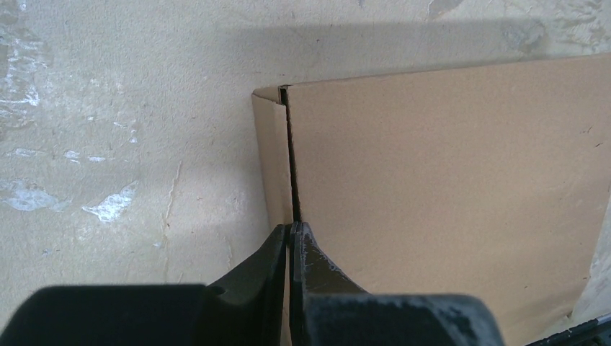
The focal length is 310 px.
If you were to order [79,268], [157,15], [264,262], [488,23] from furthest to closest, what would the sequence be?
[488,23]
[79,268]
[157,15]
[264,262]

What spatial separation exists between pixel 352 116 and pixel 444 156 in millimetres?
63

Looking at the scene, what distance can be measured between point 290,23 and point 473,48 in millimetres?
144

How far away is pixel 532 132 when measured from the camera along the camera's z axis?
0.623 ft

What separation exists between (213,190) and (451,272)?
0.161 metres

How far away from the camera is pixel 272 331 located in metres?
0.079

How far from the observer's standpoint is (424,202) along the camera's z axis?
0.174m

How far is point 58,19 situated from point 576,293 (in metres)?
0.415

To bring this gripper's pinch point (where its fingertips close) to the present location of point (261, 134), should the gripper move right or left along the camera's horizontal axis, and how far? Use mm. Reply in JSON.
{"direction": "left", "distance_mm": 20}

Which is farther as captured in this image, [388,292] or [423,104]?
[388,292]

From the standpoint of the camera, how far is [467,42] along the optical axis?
22.8 centimetres

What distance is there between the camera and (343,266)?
6.48 inches

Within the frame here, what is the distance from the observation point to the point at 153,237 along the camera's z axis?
18.6 cm

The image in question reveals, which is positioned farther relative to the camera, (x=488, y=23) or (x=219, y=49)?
(x=488, y=23)

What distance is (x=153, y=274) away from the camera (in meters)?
0.193

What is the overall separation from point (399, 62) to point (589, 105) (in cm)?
12.7

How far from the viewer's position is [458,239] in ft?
0.636

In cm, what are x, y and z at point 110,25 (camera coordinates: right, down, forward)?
(-9.8, -7.3, 15.0)

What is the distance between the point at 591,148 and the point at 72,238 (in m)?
0.338

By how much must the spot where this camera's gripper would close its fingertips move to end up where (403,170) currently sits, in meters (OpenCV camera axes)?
(0.057, -0.027, 0.014)

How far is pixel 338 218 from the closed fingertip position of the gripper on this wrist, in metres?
0.023

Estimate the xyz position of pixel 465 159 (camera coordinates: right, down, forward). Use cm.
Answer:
(8.9, -0.9, 17.6)

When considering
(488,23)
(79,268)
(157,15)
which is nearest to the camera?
(157,15)

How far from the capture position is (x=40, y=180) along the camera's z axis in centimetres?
15.7

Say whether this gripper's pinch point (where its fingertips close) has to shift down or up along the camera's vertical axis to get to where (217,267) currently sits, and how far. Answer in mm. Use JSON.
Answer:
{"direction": "down", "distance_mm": 37}

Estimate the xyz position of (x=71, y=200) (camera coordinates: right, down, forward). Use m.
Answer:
(-0.129, 0.013, 0.165)
